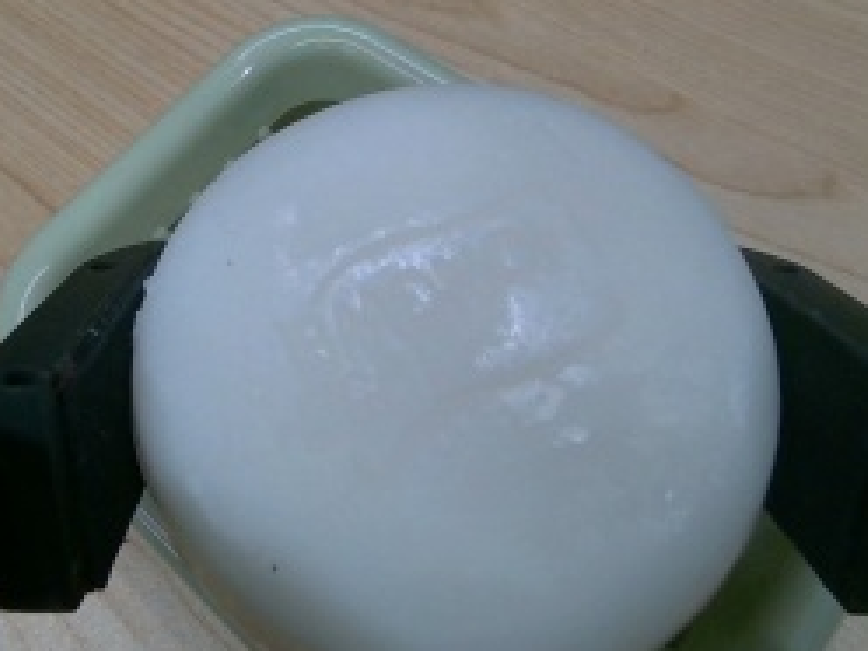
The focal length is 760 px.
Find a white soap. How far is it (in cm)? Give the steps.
Pixel: (456, 372)
Edges: (138, 385), (775, 385)
Span in the image = 775 - 138 = 637 px
True span ≈ 6.2 cm
Distance from the camera = focal length * true span / span in the image = 760 * 6.2 / 637 = 7.4 cm
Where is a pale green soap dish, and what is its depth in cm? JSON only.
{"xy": [313, 64], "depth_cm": 13.5}
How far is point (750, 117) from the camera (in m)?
0.156
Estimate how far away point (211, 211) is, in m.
0.082
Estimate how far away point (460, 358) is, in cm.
7.0
